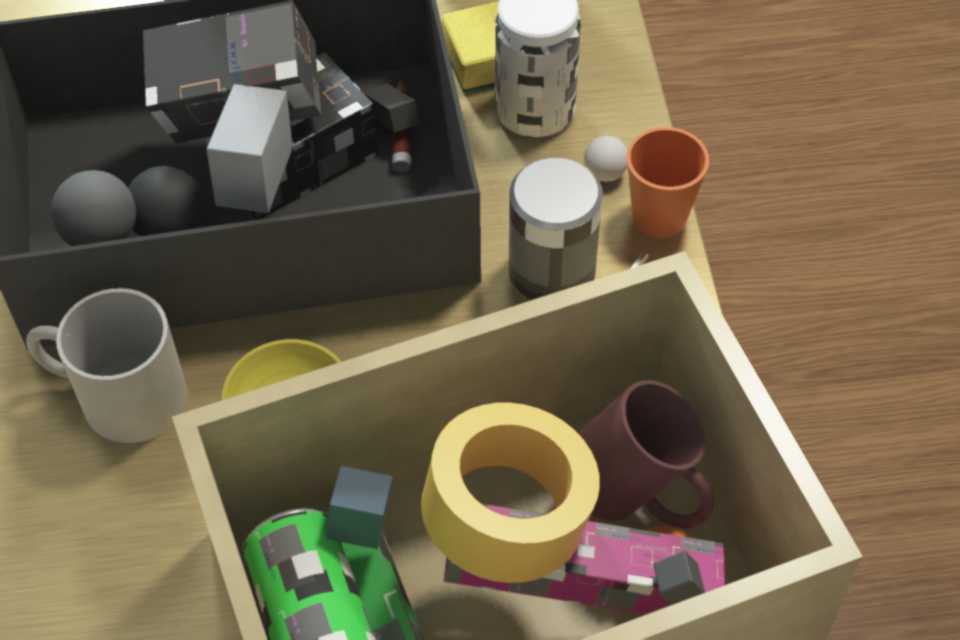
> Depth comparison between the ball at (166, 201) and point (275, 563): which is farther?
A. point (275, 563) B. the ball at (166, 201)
B
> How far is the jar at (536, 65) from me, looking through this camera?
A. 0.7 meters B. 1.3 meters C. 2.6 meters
B
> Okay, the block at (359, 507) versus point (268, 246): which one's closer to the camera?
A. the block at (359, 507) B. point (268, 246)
A
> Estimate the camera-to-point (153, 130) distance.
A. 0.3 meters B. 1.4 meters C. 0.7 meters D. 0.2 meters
B
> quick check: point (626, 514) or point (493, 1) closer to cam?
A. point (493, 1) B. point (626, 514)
B
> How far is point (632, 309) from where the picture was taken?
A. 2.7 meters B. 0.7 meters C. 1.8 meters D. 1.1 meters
D
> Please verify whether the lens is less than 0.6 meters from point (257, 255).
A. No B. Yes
A
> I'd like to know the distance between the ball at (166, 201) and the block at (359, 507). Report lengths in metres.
0.4 meters
